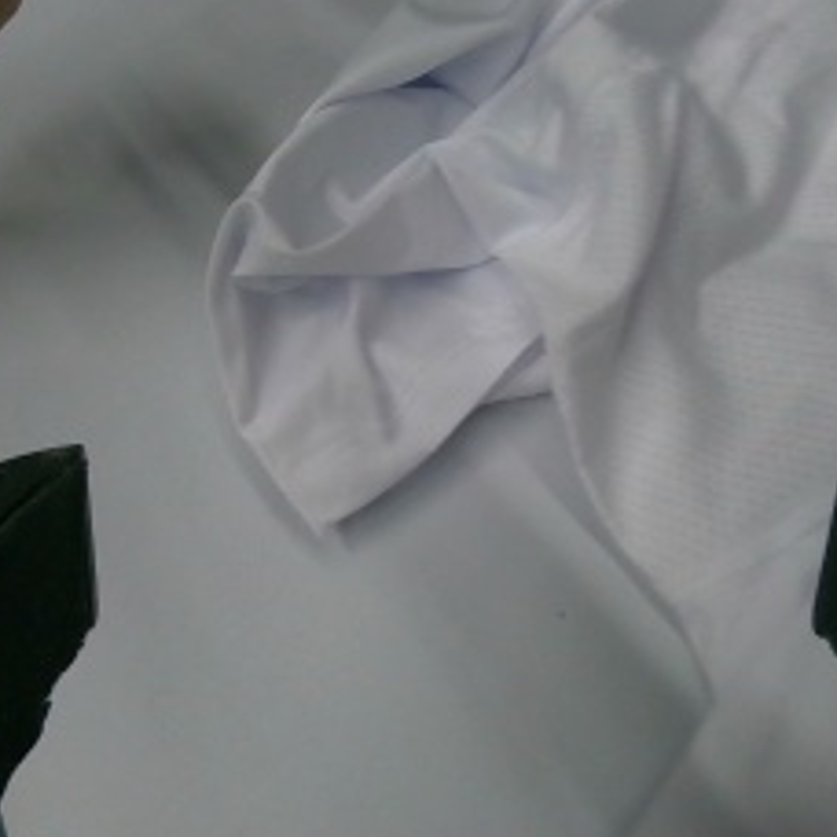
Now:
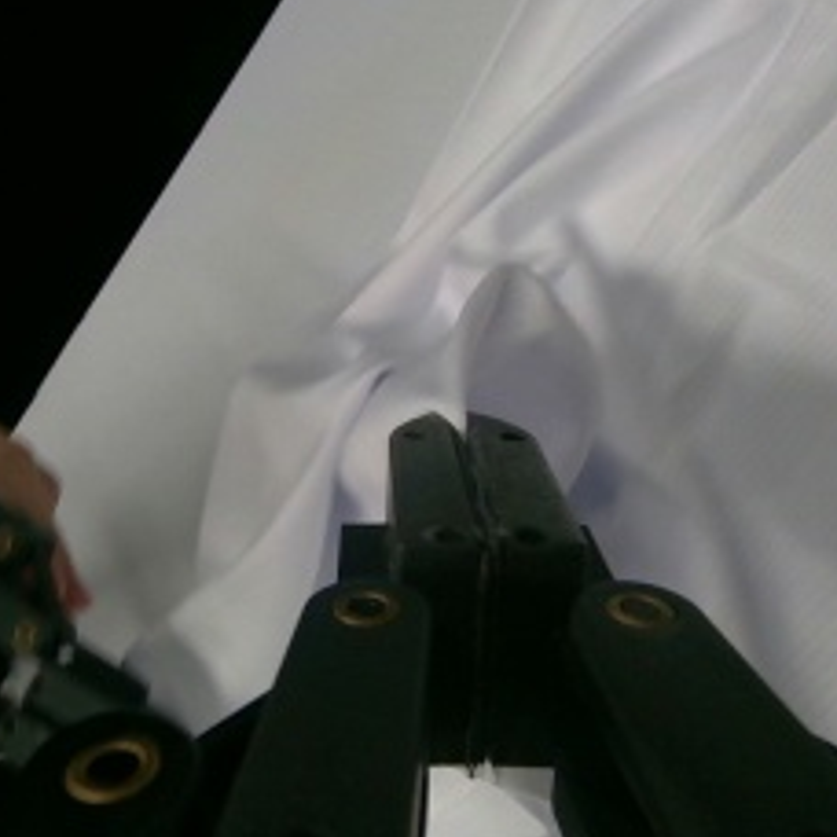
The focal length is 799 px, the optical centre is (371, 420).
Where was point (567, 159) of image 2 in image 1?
out of view
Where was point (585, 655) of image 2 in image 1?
on the gripper
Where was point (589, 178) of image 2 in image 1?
out of view
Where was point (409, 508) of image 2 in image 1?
on the gripper
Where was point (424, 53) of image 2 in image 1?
out of view
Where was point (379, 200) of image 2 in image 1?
out of view
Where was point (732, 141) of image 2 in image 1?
out of view
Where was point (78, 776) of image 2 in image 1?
on the gripper
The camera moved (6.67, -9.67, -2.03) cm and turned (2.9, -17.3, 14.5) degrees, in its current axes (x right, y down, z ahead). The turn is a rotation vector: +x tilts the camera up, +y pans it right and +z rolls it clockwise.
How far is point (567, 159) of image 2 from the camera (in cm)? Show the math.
Same point in image 1: out of view, so can't triangulate
Estimated depth ≈ 23.3 cm
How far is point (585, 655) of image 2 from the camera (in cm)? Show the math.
Same point in image 1: it moves with the camera, so can't triangulate
Estimated depth ≈ 6.5 cm
